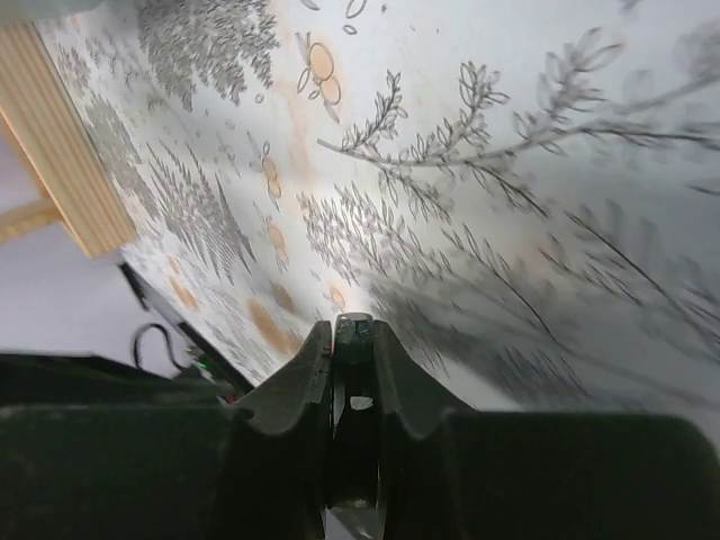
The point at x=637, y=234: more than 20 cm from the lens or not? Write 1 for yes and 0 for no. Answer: 0
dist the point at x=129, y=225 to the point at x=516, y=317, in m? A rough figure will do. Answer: 0.45 m.
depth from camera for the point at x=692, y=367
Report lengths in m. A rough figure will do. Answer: 0.09 m.
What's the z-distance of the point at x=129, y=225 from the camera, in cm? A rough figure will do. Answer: 46 cm.
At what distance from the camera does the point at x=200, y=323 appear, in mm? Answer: 449 mm.
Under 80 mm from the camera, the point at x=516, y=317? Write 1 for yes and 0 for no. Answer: 0
